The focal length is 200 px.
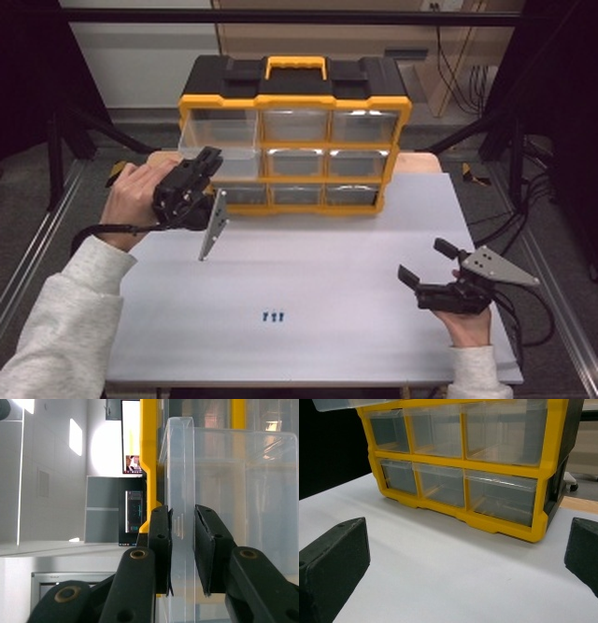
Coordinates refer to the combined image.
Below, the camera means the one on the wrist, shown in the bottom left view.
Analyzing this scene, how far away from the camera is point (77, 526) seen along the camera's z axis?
3336 millimetres

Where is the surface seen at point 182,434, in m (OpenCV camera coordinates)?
(0.015, -0.034, 0.090)

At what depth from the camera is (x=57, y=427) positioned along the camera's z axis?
301.2 centimetres

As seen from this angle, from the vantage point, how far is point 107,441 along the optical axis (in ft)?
11.69

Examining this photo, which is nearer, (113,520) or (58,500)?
(113,520)

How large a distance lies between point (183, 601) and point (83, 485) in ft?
12.06

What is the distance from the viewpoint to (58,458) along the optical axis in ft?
9.82

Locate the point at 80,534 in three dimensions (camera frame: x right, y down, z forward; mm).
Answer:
(-1130, 379, 3414)

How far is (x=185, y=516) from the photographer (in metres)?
0.09

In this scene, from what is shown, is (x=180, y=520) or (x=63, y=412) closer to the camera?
(x=180, y=520)

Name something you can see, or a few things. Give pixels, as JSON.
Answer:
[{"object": "clear drawer", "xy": [242, 492]}]

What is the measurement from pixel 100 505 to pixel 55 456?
1513 millimetres

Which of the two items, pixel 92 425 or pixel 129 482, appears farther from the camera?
pixel 92 425

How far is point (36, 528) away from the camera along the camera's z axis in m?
2.58

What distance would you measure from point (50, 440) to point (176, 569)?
325.5 cm

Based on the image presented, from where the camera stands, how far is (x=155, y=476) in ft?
0.67

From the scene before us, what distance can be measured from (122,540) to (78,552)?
0.34m

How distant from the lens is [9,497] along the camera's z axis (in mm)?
2230
